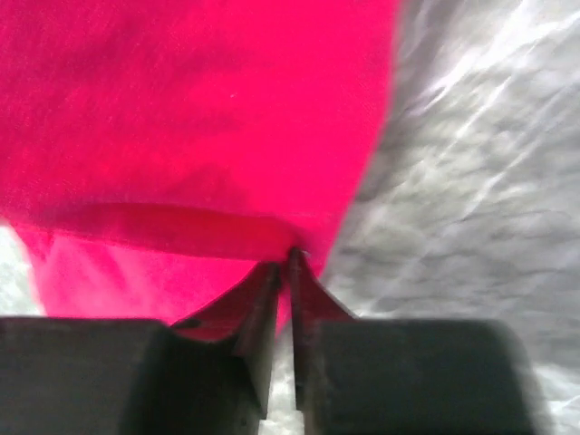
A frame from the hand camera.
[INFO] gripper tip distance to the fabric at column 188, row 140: 6.8 cm
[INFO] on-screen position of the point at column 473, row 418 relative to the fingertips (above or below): below
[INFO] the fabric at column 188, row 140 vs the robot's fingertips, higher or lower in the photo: higher
